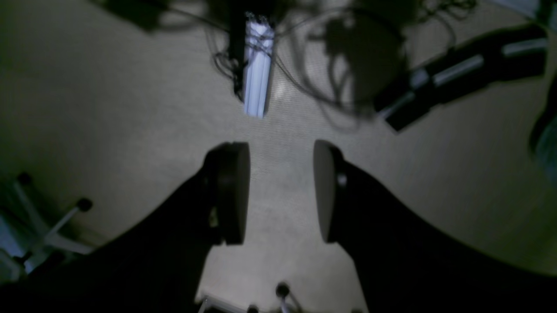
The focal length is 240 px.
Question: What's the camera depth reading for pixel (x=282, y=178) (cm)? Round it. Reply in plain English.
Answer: In camera coordinates, pixel (x=282, y=178) has a depth of 38 cm.

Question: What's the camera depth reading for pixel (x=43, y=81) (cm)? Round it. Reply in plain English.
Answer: In camera coordinates, pixel (x=43, y=81) has a depth of 34 cm.

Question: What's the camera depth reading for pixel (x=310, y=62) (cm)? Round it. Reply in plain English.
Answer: In camera coordinates, pixel (x=310, y=62) has a depth of 29 cm.

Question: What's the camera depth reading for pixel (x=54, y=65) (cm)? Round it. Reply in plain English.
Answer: In camera coordinates, pixel (x=54, y=65) has a depth of 33 cm.

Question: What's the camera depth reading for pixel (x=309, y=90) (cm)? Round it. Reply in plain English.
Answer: In camera coordinates, pixel (x=309, y=90) has a depth of 31 cm.

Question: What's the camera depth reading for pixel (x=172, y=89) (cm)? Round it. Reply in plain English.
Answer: In camera coordinates, pixel (x=172, y=89) has a depth of 32 cm.

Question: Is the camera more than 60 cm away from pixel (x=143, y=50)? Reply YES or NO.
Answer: NO

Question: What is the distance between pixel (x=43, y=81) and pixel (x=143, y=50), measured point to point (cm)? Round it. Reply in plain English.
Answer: The straight-line distance between pixel (x=43, y=81) and pixel (x=143, y=50) is 18 cm.

